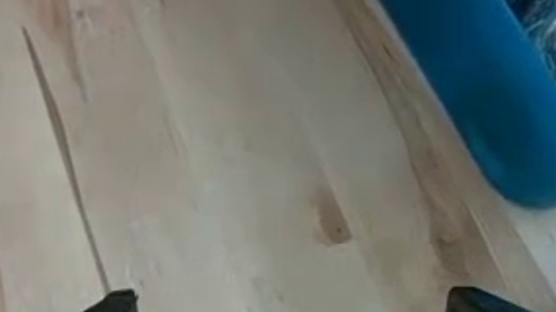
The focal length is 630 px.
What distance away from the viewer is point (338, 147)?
9.45 inches

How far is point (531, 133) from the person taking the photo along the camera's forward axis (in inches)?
7.81

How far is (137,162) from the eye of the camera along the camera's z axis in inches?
9.10

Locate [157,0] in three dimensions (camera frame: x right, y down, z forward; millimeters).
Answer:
(-49, -62, 260)

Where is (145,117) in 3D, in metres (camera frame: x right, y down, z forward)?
(-0.050, -0.014, 0.239)

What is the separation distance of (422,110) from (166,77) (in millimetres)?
99

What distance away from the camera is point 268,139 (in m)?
0.24

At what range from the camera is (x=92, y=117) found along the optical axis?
9.33 inches

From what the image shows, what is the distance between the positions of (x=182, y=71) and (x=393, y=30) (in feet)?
0.28

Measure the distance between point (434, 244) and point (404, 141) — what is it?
0.04 meters

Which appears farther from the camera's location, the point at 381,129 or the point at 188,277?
the point at 381,129

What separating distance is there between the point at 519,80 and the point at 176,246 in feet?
0.40

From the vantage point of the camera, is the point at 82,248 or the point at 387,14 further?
the point at 387,14

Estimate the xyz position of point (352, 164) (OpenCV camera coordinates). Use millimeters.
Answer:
(27, 4, 238)

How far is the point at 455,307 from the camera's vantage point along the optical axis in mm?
103

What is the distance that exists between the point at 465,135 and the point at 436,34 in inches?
1.55

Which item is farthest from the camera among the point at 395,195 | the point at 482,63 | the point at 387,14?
the point at 387,14

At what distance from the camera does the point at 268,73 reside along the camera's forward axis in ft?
0.82

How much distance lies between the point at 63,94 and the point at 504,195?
16.8cm

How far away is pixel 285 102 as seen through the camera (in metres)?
0.25

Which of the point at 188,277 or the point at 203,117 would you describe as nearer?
the point at 188,277

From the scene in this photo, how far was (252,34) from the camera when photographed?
0.843 ft

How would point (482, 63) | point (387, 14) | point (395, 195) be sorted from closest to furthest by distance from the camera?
point (482, 63), point (395, 195), point (387, 14)
